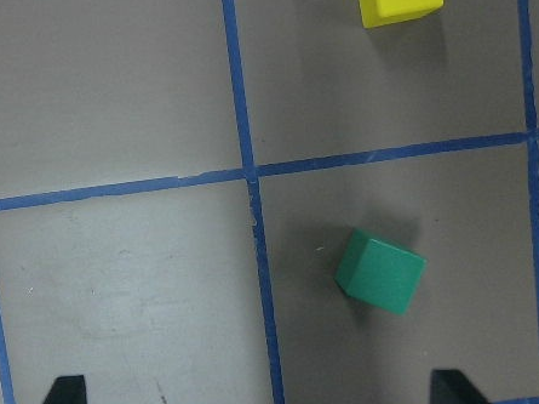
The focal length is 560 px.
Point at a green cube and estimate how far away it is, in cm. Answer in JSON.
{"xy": [379, 272], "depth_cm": 44.9}
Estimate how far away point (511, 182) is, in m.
0.482
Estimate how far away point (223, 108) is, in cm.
47.8
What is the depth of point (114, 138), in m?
0.481
